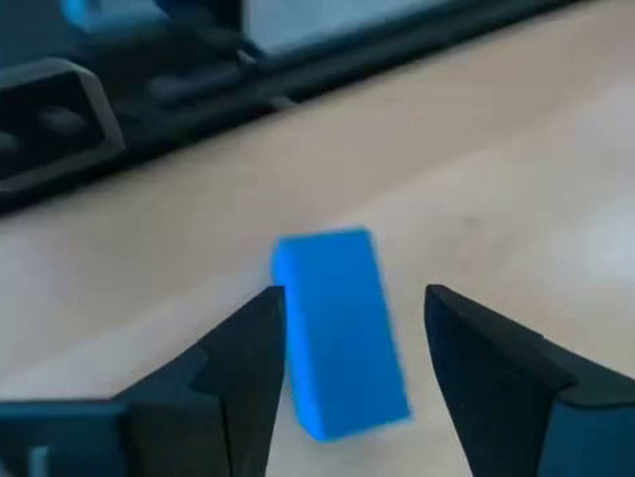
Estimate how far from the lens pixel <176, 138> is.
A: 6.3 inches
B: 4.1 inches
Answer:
A
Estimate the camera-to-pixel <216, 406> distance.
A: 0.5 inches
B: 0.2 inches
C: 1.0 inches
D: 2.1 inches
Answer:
D
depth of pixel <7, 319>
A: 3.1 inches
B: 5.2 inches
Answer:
B
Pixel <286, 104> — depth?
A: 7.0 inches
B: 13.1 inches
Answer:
A
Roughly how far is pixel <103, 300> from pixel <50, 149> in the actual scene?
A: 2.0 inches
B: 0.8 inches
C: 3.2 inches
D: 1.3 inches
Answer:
A
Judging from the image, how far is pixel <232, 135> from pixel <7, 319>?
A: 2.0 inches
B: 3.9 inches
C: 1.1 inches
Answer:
B
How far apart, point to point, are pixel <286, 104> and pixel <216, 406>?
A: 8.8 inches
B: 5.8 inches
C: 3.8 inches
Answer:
B
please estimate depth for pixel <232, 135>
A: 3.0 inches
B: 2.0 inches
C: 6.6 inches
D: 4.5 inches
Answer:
C
